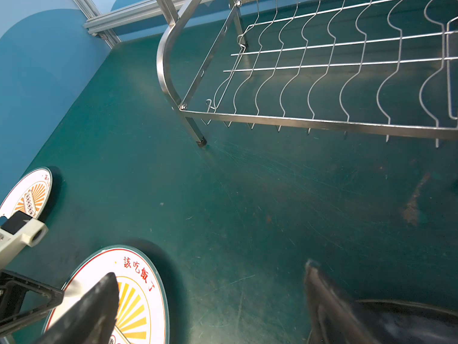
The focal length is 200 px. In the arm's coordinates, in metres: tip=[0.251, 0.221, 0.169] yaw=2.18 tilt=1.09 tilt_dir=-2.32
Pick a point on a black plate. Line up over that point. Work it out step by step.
Black plate: at (415, 331)
Where the gripper would land: (261, 294)
Offset right in the image ≈ 0.118 m
Offset up in the image ≈ -0.027 m
Image right, in the arm's axes = (cos(yaw), sin(yaw)) = (cos(2.18), sin(2.18)) = (-0.572, 0.820)
Image up, in the arm's axes = (-sin(yaw), cos(yaw)) = (-0.820, -0.572)
Move = offset right · image right + offset up · image up = 0.118 · (-0.572, 0.820) + (-0.027) · (-0.820, -0.572) = (-0.045, 0.112) m
New position = tip + move = (0.251, 0.221) + (-0.045, 0.112) = (0.206, 0.333) m
Distance to move = √((-0.045)² + 0.112²) = 0.121 m
Lined up already (within 0.02 m)? 0.121 ≥ 0.02, so no
